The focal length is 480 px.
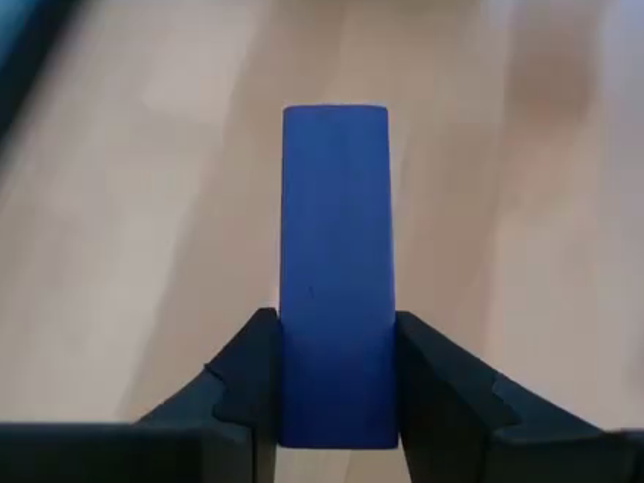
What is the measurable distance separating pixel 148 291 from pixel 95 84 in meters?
0.12

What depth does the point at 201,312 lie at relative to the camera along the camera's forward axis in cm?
19.7

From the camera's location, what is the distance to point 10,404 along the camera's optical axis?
0.18m

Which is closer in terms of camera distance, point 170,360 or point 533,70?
point 170,360

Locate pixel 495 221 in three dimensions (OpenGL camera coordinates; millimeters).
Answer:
(78, 9, -219)

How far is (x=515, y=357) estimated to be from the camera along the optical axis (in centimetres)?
19.7

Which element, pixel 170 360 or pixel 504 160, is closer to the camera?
pixel 170 360

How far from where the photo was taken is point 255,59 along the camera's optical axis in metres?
0.25

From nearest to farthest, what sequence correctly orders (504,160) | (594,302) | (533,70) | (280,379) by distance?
(280,379) < (594,302) < (504,160) < (533,70)

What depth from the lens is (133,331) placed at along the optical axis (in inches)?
7.58

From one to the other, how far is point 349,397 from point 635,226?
0.19 meters

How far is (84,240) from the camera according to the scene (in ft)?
0.68

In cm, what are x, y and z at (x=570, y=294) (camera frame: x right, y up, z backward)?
(10.6, -2.3, -20.8)

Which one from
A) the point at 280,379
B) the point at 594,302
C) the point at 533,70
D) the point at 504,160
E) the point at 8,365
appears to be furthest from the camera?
the point at 533,70

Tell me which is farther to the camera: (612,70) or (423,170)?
(612,70)

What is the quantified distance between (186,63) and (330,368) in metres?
0.21

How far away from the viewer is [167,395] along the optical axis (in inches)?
7.25

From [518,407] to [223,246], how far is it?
0.16m

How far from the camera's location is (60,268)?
0.20 metres

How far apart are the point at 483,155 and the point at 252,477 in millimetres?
205

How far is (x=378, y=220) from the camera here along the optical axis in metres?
0.10

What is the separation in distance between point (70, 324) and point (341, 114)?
0.507ft

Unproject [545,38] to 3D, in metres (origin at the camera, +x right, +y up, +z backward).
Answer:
(0.119, 0.108, -0.259)
